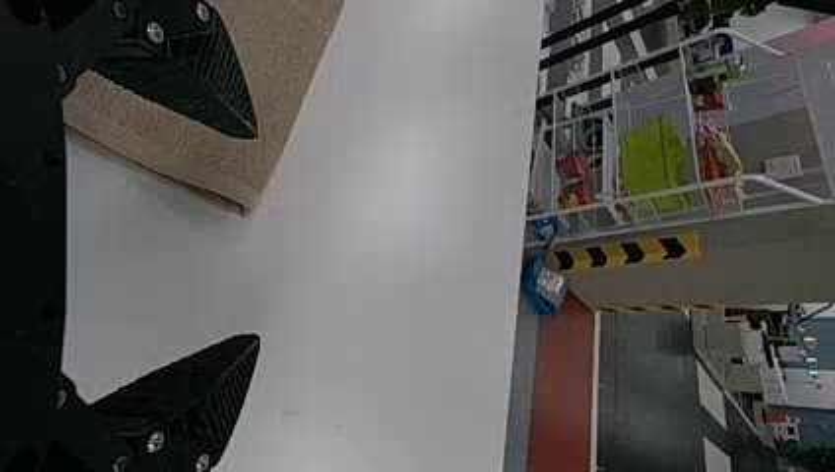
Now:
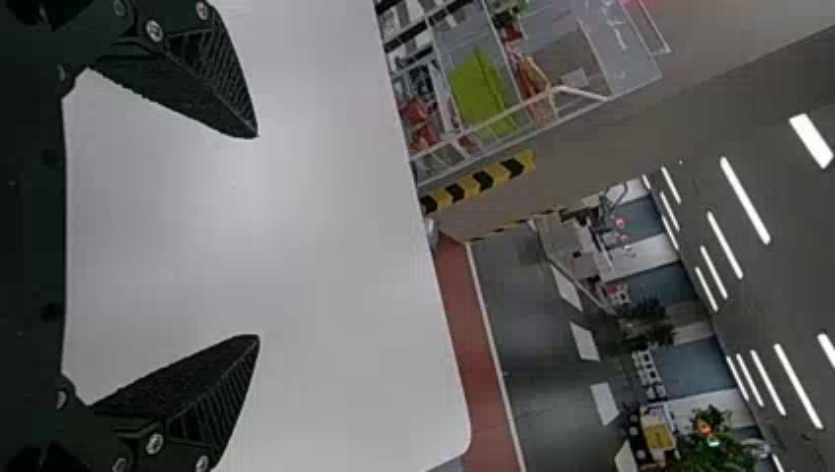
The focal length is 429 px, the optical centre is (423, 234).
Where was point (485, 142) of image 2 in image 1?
[642, 214]
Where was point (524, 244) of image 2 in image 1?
[670, 331]
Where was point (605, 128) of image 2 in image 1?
[811, 233]
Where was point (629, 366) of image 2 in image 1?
out of view
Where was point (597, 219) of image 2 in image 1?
[777, 326]
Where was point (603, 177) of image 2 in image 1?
[793, 289]
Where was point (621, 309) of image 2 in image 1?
[784, 446]
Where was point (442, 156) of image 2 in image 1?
[590, 218]
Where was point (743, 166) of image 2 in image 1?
out of view
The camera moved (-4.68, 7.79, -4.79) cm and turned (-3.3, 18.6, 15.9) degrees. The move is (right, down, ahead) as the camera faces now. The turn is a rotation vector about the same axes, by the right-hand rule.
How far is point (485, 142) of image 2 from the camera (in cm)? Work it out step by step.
Same point in image 1: (642, 214)
Lens distortion: small
With the camera's turn undone = (642, 214) rotated by (3.3, -18.6, -15.9) degrees = (474, 157)
Disparity in y = 157 - 142 = 15 px
Pixels from centre = 157 - 234 = -77 px
Depth = (focal length * move down - pixels from centre * move ahead) / disparity = (429 * 7.79 - (-77) * (-4.79)) / 15 = (3341.91 - 368.83) / 15 = 2973.08 / 15 = 198.2 cm
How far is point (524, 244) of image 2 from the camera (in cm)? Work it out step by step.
Same point in image 1: (670, 331)
Lens distortion: small
With the camera's turn undone = (670, 331) rotated by (3.3, -18.6, -15.9) degrees = (520, 251)
Disparity in y = 251 - 244 = 7 px, too small to triangulate
Estimated depth: about 561.2 cm
